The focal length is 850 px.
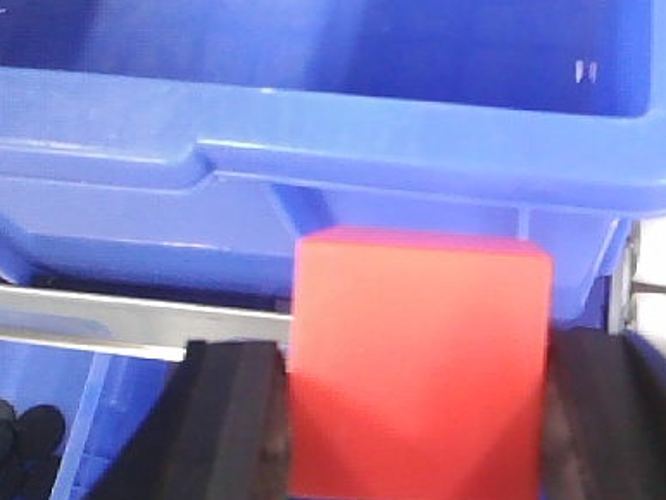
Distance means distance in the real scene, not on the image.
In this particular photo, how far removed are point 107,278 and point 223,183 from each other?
143mm

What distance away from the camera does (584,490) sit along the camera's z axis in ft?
0.284

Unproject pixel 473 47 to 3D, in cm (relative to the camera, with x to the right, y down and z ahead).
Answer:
(6.6, -9.5, 38.8)

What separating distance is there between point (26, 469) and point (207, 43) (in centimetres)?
61.4

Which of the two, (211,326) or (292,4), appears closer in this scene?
(211,326)

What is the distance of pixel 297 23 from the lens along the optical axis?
16.12 inches

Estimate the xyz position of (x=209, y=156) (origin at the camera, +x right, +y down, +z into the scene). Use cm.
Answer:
(-2.9, -2.2, 20.0)

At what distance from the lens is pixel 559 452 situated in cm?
9.9

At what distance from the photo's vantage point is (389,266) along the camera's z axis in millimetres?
108

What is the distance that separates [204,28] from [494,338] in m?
0.343

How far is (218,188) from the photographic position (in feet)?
0.797

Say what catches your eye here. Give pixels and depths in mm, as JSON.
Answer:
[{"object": "red block", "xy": [421, 331], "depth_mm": 109}]

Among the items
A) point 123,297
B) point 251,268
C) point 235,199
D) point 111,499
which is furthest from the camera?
point 123,297

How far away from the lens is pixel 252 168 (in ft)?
0.658

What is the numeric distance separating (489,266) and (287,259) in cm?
19.7

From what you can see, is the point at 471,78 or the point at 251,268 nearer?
the point at 251,268

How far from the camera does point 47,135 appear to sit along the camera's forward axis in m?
0.203

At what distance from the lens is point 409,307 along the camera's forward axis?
4.27 inches
